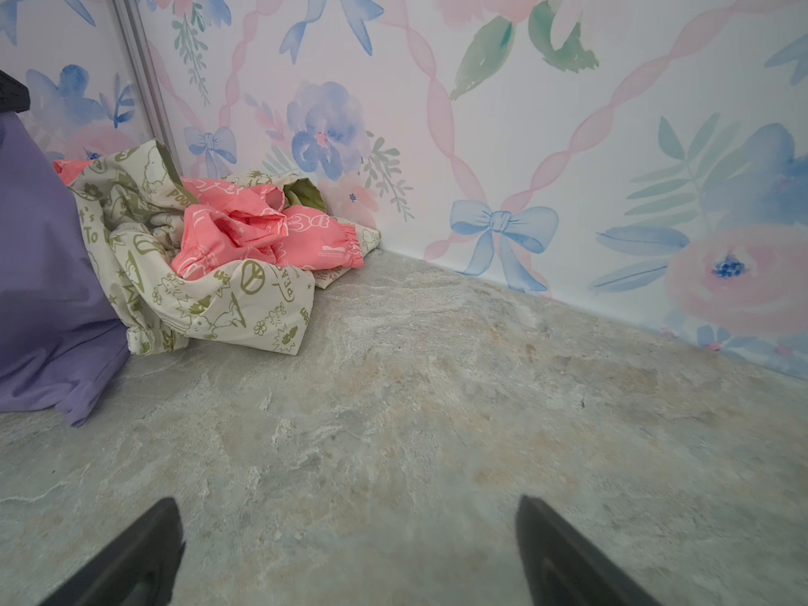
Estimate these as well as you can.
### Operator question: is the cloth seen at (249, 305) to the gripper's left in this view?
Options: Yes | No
Yes

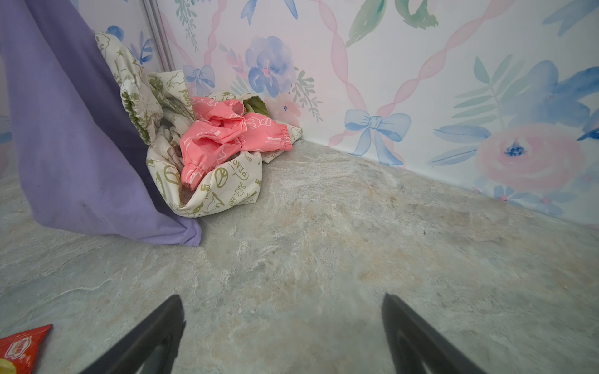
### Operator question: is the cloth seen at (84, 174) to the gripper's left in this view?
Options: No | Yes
Yes

